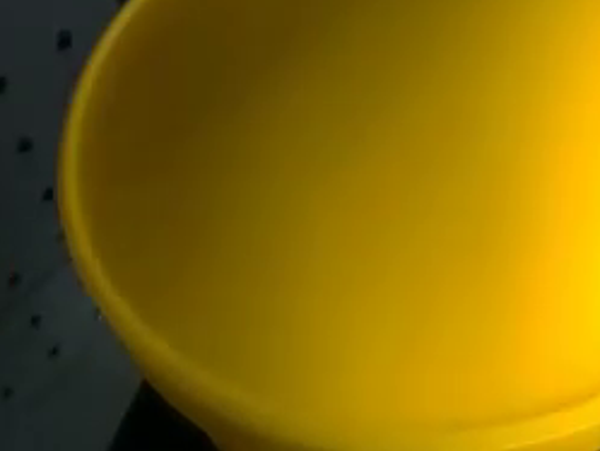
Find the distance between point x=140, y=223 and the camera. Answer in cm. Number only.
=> 6.7
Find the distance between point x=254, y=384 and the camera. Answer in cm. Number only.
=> 6.0
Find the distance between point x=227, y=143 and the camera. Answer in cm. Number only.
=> 6.9
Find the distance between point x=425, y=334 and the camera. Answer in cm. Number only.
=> 6.1
